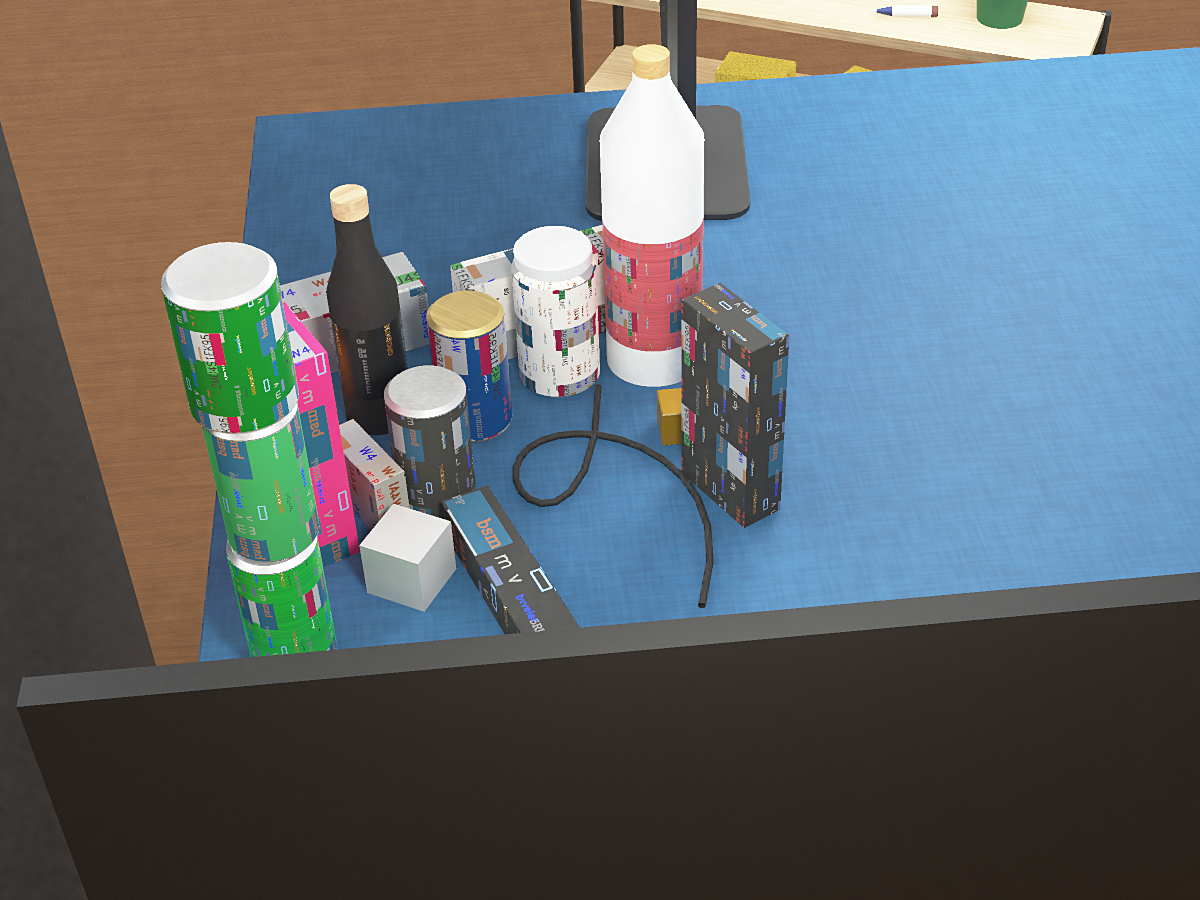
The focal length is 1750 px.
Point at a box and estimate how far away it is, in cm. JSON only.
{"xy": [503, 565], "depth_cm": 136.5}
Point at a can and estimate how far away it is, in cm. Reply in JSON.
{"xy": [231, 337], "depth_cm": 111.5}
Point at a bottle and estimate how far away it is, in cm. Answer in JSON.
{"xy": [650, 222], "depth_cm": 147.3}
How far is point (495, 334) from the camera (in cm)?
147.0
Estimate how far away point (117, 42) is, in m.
4.108
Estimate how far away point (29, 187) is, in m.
3.632
